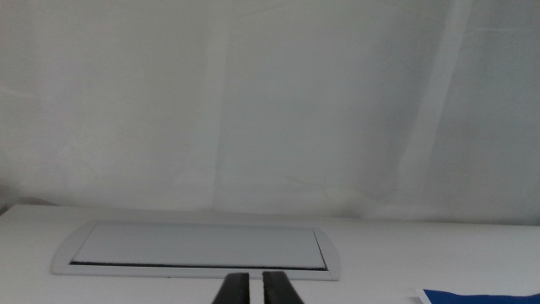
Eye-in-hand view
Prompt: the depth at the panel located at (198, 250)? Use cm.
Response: Depth: 48.6cm.

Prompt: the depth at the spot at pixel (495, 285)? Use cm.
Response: Depth: 46.7cm.

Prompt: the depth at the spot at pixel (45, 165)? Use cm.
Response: Depth: 55.8cm.

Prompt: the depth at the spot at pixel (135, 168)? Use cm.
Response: Depth: 56.3cm.

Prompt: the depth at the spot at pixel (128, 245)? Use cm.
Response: Depth: 48.3cm.

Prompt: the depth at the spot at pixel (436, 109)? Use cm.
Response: Depth: 56.1cm.

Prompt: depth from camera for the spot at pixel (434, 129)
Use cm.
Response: Roughly 57.2cm from the viewpoint.

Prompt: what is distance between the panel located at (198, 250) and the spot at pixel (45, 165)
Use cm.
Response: It's about 26.7cm.

